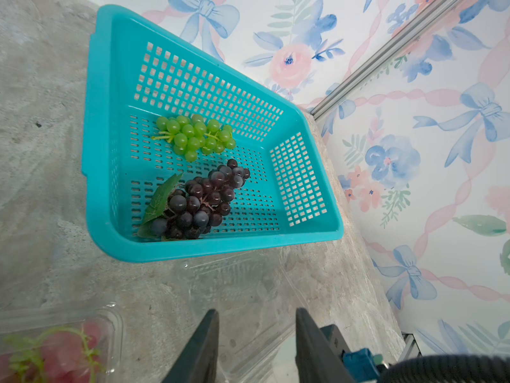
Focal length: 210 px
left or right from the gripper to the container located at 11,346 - left
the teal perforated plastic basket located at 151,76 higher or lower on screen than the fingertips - higher
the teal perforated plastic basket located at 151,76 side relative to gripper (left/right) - left
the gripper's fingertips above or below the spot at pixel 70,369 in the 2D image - above
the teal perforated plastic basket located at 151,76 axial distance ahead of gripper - 26.4 centimetres
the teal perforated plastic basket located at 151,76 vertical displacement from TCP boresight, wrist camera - up: 9.2 centimetres
